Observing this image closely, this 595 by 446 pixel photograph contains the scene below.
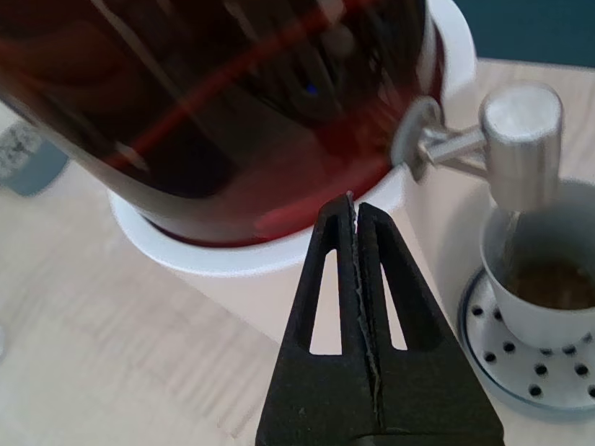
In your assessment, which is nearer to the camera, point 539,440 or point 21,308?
point 539,440

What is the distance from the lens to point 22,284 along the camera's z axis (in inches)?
24.99

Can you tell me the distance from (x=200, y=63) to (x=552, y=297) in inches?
10.65

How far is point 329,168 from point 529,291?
20.0 cm

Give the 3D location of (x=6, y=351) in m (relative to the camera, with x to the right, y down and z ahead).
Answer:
(-0.361, 0.160, 0.582)

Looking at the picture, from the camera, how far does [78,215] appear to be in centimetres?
66.0

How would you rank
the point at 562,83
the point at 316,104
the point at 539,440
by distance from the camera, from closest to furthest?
the point at 316,104
the point at 539,440
the point at 562,83

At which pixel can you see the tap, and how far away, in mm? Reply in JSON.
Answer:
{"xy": [520, 140], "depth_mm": 146}

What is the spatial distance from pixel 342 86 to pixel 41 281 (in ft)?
1.933

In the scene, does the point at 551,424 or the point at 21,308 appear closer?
the point at 551,424

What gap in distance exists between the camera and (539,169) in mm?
158

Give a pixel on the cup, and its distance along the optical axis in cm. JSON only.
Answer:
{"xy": [565, 283], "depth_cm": 30.0}

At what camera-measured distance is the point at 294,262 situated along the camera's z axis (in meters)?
0.192

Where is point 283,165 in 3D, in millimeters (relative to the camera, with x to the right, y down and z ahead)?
(-5, -22, 180)

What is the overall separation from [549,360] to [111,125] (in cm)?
29.9

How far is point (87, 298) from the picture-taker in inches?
22.55

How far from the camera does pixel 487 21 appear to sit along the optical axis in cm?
96.4

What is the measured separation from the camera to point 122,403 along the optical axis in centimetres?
47.8

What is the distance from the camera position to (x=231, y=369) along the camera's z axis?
17.67 inches
